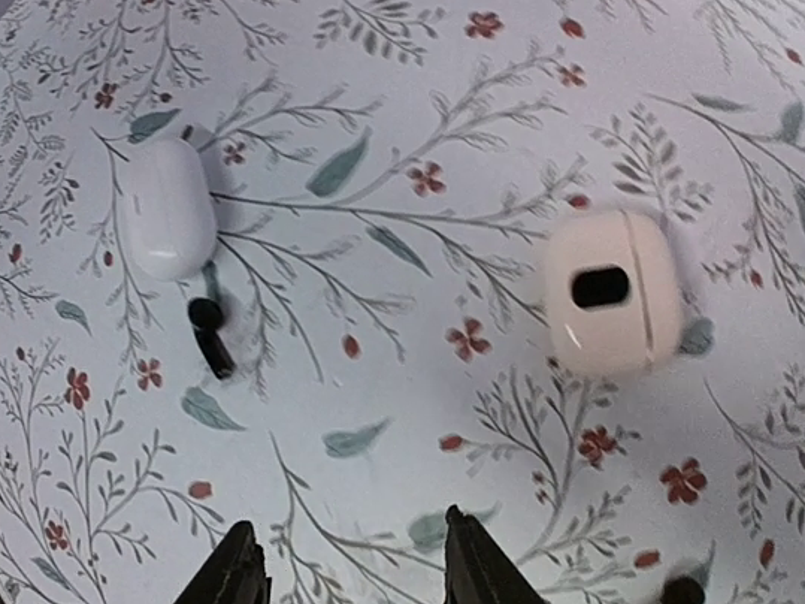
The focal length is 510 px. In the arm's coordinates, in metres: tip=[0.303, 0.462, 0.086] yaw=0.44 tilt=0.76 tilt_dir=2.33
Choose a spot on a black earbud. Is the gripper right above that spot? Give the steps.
Black earbud: at (206, 317)
Where the gripper would land: (417, 489)
Error right in the image ~ -0.079 m
Error up in the image ~ 0.065 m
Image right, in the arm's axes = (cos(yaw), sin(yaw)) = (cos(0.44), sin(0.44)) = (0.905, 0.426)
Image up, in the arm's axes = (-sin(yaw), cos(yaw)) = (-0.426, 0.905)
Move = error right * image right + error up * image up = -0.079 * (0.905, 0.426) + 0.065 * (-0.426, 0.905) = (-0.099, 0.025) m
Target = tip + move = (0.303, 0.462) + (-0.099, 0.025) = (0.204, 0.487) m
Distance to move = sqrt((-0.099)**2 + 0.025**2) = 0.102 m
Lined up (within 0.02 m)? 0.102 >= 0.02, so no
